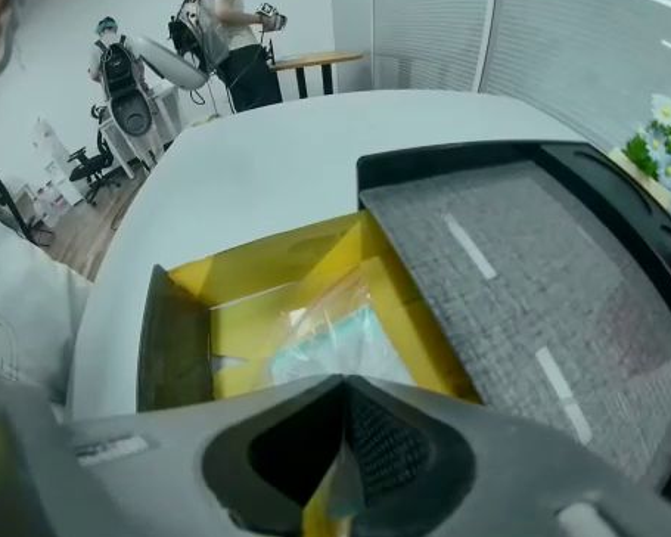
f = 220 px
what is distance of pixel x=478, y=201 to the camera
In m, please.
Approximately 0.104 m.
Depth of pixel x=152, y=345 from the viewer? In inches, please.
Approximately 3.4 in.
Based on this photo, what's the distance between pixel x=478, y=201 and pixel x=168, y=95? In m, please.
Approximately 3.180 m.
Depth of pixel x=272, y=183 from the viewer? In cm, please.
Approximately 23.7 cm.
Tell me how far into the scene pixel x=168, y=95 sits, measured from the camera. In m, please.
Approximately 1.777 m.
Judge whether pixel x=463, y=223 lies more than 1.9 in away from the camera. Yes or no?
Yes.
